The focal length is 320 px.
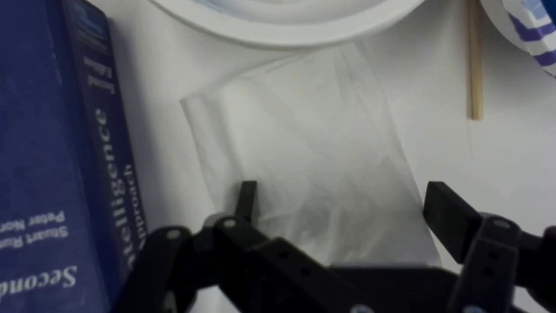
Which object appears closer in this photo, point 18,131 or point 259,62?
point 18,131

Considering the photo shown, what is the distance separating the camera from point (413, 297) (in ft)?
0.262

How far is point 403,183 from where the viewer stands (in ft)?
0.579

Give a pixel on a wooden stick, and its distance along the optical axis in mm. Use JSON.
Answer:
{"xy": [476, 78], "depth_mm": 178}

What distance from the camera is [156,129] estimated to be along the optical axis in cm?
16.8

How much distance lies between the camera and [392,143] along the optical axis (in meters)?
0.177

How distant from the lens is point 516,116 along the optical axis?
0.597ft

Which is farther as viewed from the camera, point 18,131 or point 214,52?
point 214,52

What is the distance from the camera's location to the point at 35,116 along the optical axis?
4.71 inches

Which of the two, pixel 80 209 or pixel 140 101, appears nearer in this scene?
pixel 80 209

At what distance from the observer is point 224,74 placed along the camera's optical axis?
0.170 m

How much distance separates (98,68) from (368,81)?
0.134 m

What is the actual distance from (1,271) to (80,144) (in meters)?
0.054

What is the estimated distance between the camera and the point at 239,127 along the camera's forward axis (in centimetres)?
17.1

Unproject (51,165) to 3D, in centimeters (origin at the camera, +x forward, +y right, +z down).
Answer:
(12.0, -8.6, 0.3)

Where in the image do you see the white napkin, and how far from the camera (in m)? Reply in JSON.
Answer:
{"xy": [312, 130], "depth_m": 0.173}

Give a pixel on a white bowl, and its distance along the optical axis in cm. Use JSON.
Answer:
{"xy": [286, 37], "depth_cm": 11.1}

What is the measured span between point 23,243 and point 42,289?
0.061 ft

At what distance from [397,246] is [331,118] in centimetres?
7.9

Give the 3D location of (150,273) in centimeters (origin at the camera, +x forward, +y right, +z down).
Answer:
(8.7, -3.5, 3.1)
